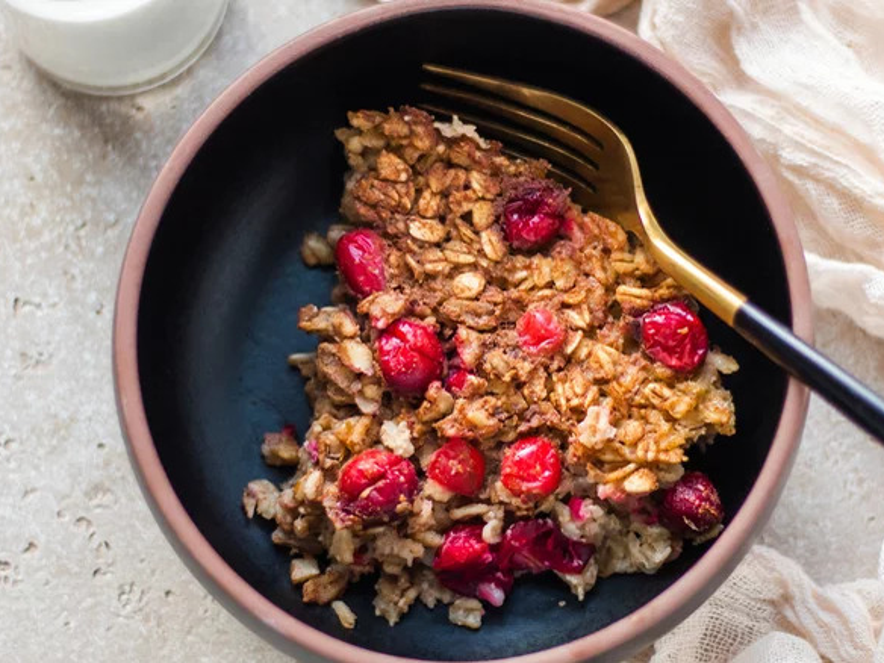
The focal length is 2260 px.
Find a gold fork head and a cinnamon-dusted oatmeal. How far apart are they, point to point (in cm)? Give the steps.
Gold fork head: at (578, 162), depth: about 48.6 cm
Cinnamon-dusted oatmeal: at (488, 385), depth: about 46.7 cm
Gap in the image plane: about 5.1 cm
Depth gap = 48.6 - 46.7 = 1.9 cm
Distance = sqrt(gap in the image plane^2 + depth gap^2) = sqrt(5.1^2 + 1.9^2) = 5.4 cm
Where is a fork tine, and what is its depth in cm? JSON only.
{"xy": [535, 100], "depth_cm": 48.4}
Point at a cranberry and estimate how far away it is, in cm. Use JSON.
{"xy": [542, 548], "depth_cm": 47.2}
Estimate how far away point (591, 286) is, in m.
0.47
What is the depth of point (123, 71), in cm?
50.5
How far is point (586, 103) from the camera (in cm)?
49.0
